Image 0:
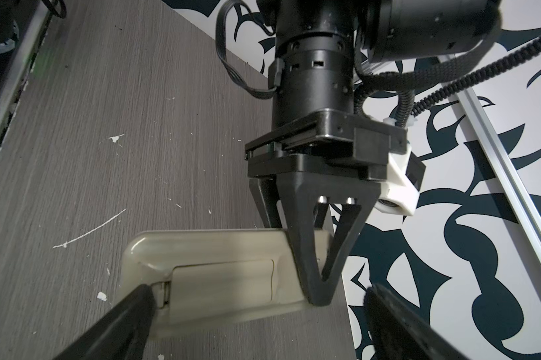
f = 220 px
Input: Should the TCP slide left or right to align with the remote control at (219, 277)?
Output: Left.
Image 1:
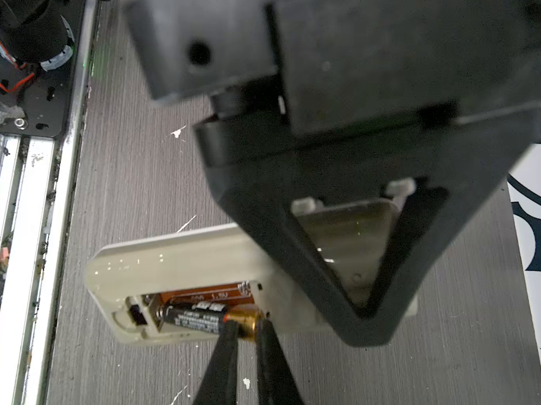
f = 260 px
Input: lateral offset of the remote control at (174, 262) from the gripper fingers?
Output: Left: 2.7 centimetres.
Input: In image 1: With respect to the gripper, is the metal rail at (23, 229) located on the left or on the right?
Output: Left.
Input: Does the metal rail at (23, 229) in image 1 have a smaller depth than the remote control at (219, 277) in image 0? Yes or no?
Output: No.
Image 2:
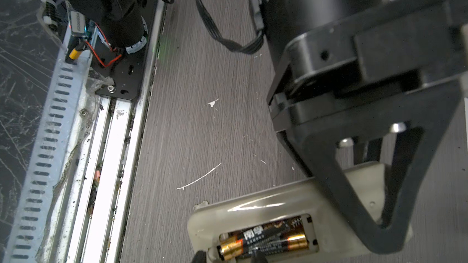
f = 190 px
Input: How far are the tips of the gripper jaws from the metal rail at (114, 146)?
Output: 26.0 centimetres.
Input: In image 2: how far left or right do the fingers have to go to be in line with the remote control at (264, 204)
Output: Right: 2.1 centimetres.
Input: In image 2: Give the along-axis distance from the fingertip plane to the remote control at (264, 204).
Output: 2.4 centimetres.
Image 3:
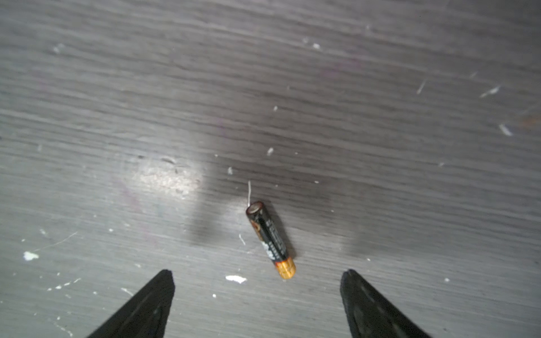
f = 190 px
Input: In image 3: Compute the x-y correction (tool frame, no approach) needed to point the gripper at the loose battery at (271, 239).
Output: Right: 0.7 centimetres, up: 1.7 centimetres.
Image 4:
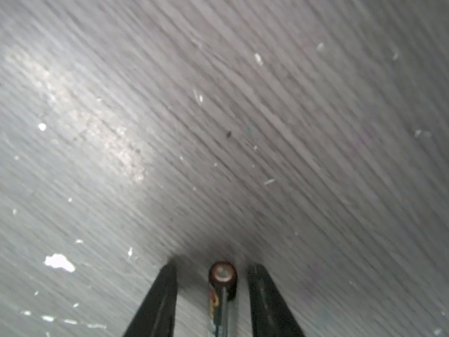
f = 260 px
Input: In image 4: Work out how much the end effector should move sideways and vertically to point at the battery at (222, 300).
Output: Right: 0.4 centimetres, down: 0.4 centimetres.
